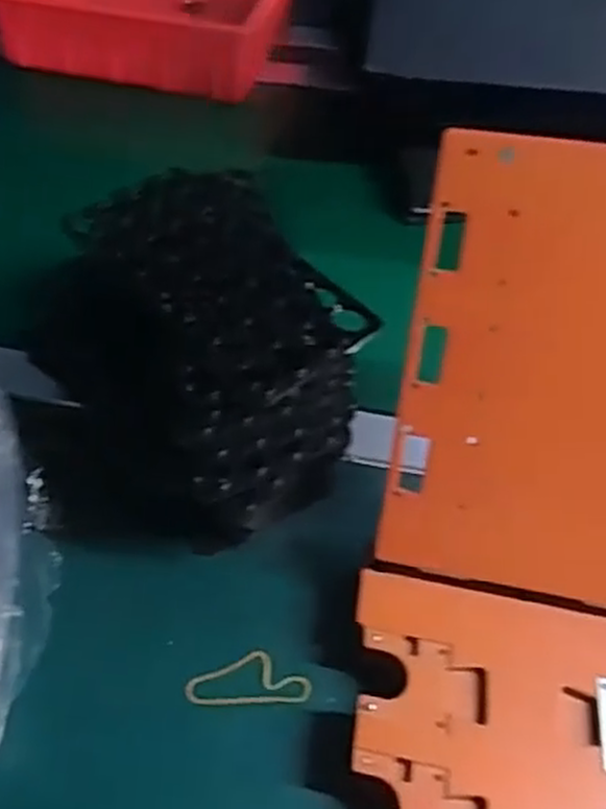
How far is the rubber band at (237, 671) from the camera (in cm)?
45.0
